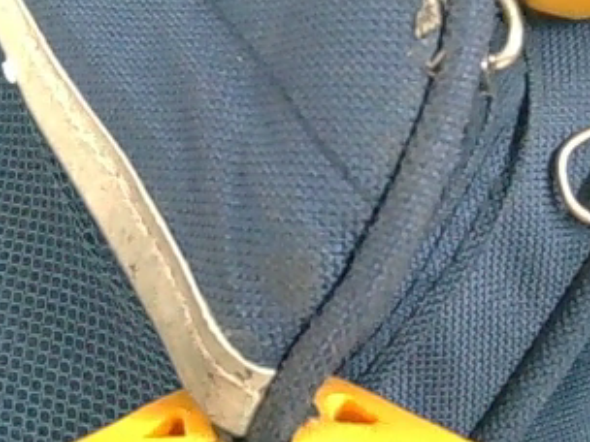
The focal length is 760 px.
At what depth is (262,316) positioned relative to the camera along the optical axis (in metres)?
0.082

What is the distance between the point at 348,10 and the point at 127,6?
3.1cm

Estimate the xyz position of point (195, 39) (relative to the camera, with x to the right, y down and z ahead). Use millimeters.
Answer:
(-12, -22, 91)

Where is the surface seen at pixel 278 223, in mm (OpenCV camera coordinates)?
(-2, 0, 82)

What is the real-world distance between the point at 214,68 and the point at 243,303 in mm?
28

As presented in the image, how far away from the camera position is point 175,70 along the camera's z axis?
0.297 feet

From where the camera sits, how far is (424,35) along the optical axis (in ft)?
0.252

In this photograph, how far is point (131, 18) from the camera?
93mm

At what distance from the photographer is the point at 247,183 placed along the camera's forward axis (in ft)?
0.278

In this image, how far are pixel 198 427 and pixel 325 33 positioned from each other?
0.044 metres

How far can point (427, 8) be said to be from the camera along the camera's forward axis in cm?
7.7

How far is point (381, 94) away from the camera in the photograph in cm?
7.8

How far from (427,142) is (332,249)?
1.4cm

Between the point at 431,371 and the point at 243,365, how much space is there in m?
0.031

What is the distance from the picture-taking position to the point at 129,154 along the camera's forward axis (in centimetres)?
9.2

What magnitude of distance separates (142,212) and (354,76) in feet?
0.101

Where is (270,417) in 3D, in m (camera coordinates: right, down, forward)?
(-0.003, 0.020, 0.079)

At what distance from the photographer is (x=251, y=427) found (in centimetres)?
7.8
